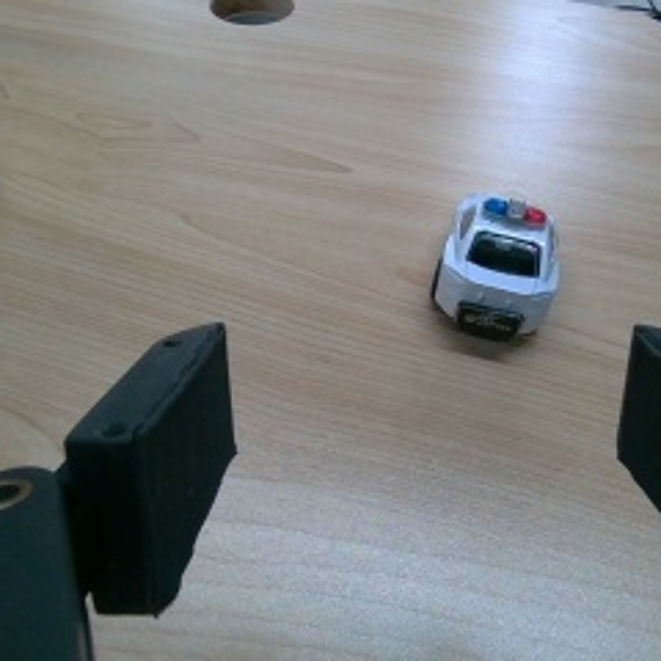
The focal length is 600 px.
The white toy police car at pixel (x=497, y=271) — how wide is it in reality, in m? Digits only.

0.040

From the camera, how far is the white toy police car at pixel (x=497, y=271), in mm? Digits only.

199

